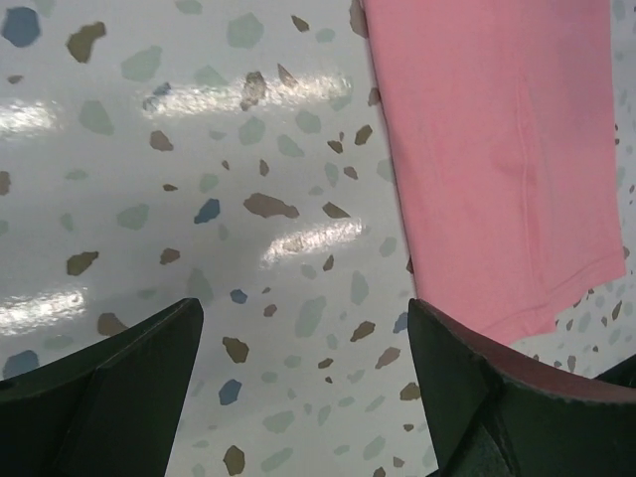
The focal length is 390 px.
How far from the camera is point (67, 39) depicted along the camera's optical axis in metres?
0.16

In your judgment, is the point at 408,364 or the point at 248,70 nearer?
the point at 248,70

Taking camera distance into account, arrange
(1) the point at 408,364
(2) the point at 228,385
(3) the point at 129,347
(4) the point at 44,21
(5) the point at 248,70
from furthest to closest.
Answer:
(1) the point at 408,364
(2) the point at 228,385
(5) the point at 248,70
(4) the point at 44,21
(3) the point at 129,347

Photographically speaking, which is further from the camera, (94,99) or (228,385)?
(228,385)

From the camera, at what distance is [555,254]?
32.1cm

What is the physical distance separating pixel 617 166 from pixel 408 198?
0.741ft

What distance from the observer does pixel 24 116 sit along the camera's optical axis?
15.9 cm

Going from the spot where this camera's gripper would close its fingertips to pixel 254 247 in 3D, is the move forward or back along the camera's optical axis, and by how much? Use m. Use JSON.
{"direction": "forward", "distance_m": 0.063}

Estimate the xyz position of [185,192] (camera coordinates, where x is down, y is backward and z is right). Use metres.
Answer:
(-0.024, -0.191, -0.069)

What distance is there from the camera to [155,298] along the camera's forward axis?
19.4cm

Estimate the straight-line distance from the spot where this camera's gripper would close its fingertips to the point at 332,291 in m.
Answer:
0.09

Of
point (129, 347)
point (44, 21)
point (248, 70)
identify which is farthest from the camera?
point (248, 70)

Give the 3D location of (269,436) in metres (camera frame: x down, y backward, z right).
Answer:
(0.120, -0.236, -0.034)

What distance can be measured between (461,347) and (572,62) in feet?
0.97

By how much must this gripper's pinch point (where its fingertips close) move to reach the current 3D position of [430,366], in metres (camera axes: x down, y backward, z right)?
(0.013, 0.032, 0.040)

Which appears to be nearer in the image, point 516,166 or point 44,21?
point 44,21

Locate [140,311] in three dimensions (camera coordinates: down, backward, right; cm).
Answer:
(3.5, -19.2, -9.2)

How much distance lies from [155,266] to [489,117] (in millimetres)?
232

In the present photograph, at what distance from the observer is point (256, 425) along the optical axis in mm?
231

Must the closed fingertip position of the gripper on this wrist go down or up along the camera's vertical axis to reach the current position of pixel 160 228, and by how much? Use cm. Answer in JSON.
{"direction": "up", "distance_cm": 3.1}

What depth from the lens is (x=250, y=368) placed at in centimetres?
22.3

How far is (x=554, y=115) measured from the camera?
0.956 ft

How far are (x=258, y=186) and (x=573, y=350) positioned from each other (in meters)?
0.33

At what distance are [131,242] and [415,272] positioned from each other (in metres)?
0.17

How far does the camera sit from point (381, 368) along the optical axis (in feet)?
0.86

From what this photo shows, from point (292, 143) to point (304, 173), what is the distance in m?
0.02

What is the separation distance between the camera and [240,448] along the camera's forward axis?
22.9 cm
